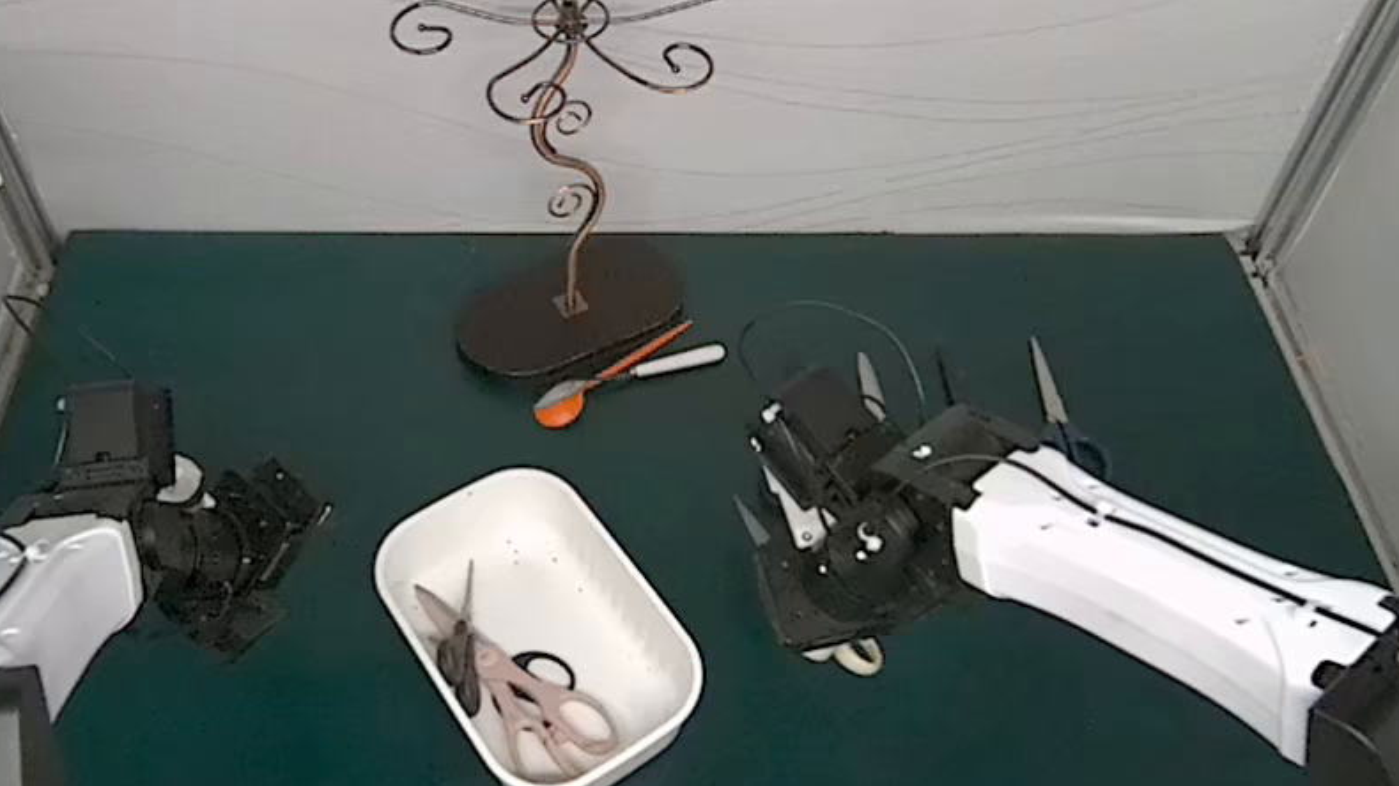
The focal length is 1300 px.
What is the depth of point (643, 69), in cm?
89.2
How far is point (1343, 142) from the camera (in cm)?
114.6
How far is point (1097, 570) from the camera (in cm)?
56.0
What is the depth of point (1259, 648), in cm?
50.2
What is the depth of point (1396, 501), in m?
1.099
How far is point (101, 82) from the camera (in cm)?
111.9
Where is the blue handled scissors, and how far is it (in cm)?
(1054, 406), 111.5 cm
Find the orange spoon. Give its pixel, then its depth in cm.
(558, 406), 110.8 cm
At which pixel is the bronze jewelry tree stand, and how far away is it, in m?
(588, 310), 1.165 m
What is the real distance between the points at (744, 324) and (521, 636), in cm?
36.3
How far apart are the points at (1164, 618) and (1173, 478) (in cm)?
58.6
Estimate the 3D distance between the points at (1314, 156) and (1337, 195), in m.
0.058
